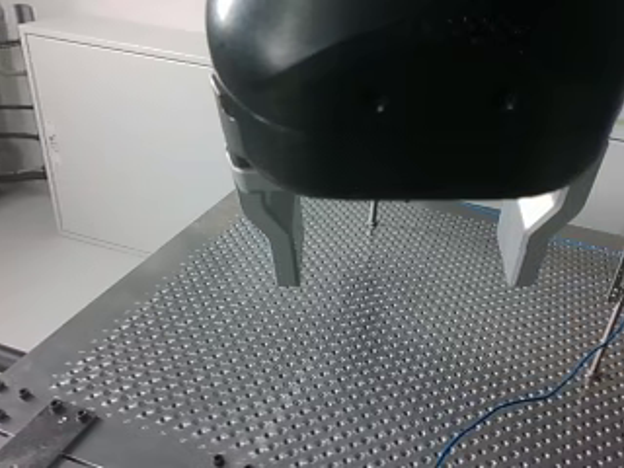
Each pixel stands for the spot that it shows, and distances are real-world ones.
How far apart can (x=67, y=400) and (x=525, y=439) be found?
45.5cm

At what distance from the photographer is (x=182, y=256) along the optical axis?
0.842 metres

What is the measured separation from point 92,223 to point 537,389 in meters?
1.775

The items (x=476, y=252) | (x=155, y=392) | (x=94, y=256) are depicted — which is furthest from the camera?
(x=94, y=256)

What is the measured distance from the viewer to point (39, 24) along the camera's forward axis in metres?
1.852

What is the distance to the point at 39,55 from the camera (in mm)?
1838

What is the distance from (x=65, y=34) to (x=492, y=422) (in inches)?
65.92

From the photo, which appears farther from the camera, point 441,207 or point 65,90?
point 65,90

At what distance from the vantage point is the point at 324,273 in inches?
32.41

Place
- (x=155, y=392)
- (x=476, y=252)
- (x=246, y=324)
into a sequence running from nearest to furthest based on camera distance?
(x=155, y=392) < (x=246, y=324) < (x=476, y=252)

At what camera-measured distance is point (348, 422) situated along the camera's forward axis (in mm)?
586

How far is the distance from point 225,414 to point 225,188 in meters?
1.289

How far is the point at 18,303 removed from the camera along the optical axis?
73.18 inches

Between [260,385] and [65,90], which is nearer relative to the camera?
[260,385]

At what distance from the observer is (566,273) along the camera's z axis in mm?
859

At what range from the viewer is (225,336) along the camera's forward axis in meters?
0.694

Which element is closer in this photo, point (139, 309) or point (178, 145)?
point (139, 309)

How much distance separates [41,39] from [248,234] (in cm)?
126.6

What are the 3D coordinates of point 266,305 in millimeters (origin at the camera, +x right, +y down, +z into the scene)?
(-58, 90, 752)

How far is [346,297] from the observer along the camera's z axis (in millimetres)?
776

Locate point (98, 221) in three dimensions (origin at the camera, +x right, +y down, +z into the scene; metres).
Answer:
(-0.722, -0.042, 2.084)

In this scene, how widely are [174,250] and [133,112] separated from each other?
1089mm

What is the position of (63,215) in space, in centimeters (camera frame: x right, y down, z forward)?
(-85.2, -6.2, 212.5)
